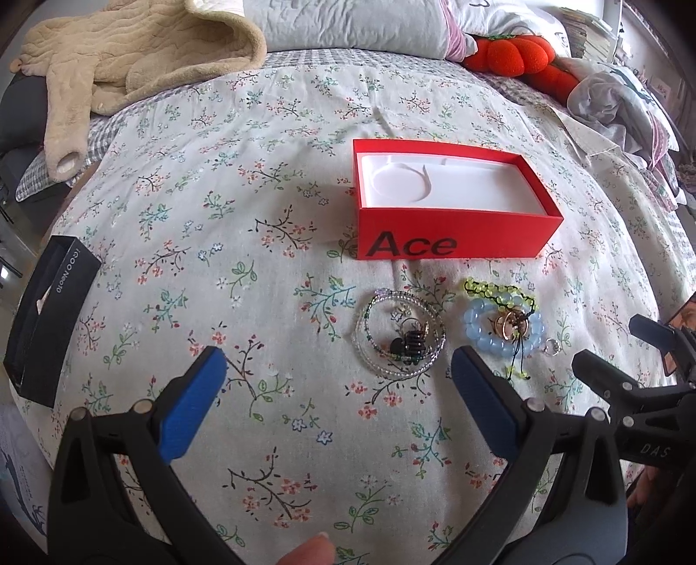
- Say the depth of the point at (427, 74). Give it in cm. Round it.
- Close to 38 cm.
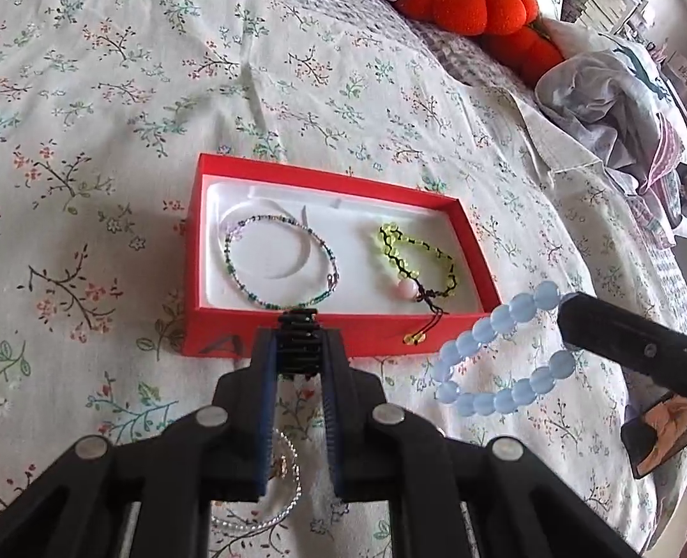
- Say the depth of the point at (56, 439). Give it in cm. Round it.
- Close to 13 cm.
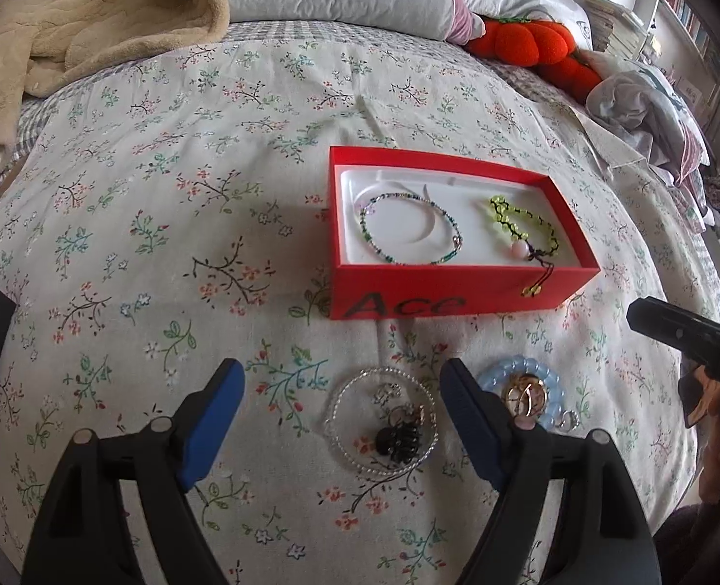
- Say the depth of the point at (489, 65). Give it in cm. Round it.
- Close to 56 cm.
